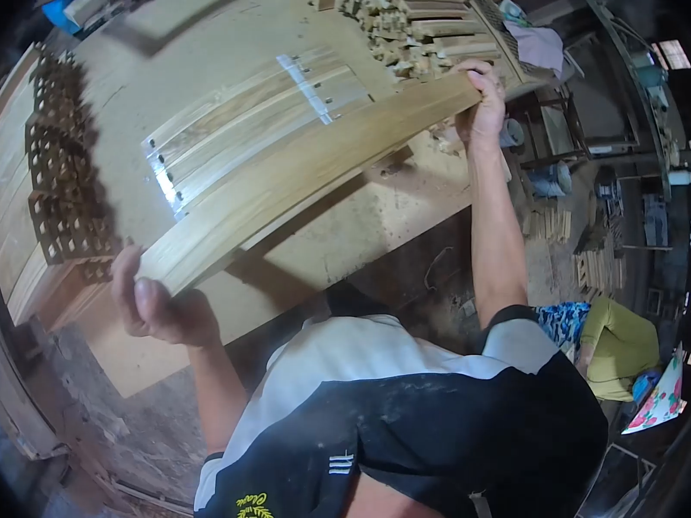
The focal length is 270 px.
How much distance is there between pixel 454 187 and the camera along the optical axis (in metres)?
0.599

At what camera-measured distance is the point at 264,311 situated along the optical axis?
50.4 cm

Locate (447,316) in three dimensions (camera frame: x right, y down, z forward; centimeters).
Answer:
(64.5, 36.2, 156.7)

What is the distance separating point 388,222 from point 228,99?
42.0cm

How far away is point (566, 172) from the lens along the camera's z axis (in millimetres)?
1557

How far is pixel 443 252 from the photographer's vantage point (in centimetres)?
143.6

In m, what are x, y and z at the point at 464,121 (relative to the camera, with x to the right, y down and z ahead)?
(0.165, -0.193, 0.310)

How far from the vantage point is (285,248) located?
510mm

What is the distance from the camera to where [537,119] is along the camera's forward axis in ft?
5.701

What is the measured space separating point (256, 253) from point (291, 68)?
0.389 metres

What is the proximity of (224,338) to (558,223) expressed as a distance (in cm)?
231.3

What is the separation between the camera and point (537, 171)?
1751 millimetres

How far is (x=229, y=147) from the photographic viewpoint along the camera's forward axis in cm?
42.0

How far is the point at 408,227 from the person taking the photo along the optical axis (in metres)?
0.573

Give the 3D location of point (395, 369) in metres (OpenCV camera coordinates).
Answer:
(0.054, 0.119, 0.266)

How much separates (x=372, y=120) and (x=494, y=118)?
17.8 cm

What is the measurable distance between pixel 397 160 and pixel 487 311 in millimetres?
383
